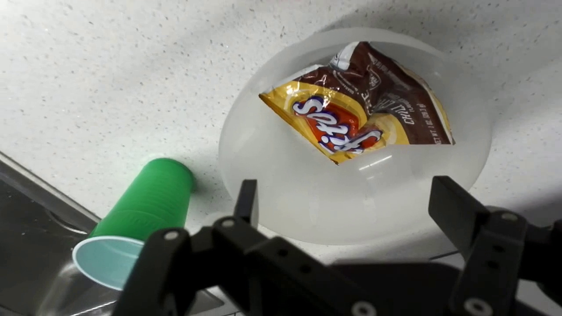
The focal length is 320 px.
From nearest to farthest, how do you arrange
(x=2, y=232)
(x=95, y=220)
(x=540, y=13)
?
(x=540, y=13)
(x=95, y=220)
(x=2, y=232)

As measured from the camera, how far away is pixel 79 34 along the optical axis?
10.34 inches

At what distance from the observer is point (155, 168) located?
31.8 cm

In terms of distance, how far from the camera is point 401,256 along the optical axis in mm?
447

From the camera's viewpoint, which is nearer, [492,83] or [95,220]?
[492,83]

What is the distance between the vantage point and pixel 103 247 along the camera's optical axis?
28.5cm

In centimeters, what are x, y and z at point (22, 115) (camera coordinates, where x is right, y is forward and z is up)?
(-25.4, 31.3, 4.2)

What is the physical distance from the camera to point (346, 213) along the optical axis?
32.1 cm

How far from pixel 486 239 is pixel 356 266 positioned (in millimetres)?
40

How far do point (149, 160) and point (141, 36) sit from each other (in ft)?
0.420

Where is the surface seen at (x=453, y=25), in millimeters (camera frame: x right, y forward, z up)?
(137, 259, 107)

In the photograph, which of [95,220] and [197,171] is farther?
[95,220]

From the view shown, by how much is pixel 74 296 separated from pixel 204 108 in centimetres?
59.3

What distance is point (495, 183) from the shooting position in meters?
0.360

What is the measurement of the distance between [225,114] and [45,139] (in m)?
0.191

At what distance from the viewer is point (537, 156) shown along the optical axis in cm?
33.5

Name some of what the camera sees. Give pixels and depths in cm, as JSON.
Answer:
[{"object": "bowl", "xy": [307, 193], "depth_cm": 32.2}]

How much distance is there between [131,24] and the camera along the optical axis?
0.255 meters
